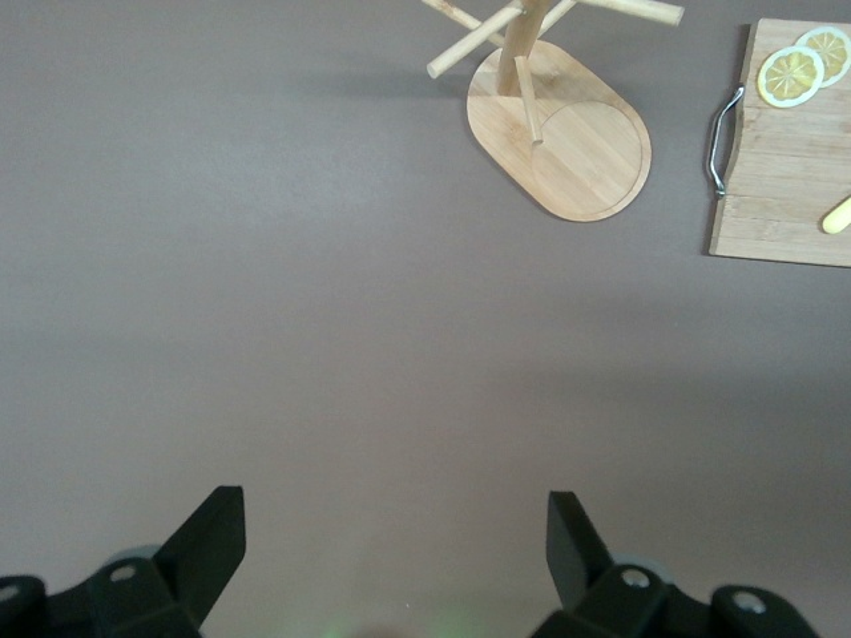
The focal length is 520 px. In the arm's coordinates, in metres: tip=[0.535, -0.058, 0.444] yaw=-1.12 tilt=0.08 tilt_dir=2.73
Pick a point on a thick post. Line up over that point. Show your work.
Thick post: pixel (521, 33)
Where the gripper would land: (445, 323)
Error right in the image ≈ 0.067 m
Error up in the image ≈ 0.246 m
Image right, in the arm's axes = (cos(yaw), sin(yaw)) = (cos(-1.12), sin(-1.12)) = (0.436, -0.900)
Image up, in the arm's axes = (-sin(yaw), cos(yaw)) = (0.900, 0.436)
Move = error right · image right + error up · image up = 0.067 · (0.436, -0.900) + 0.246 · (0.900, 0.436) = (0.251, 0.047) m
New position = tip + move = (0.535, -0.058) + (0.251, 0.047) = (0.786, -0.011) m
Distance to move = √(0.251² + 0.047²) = 0.255 m
Lined up already (within 0.02 m)? 0.255 ≥ 0.02, so no
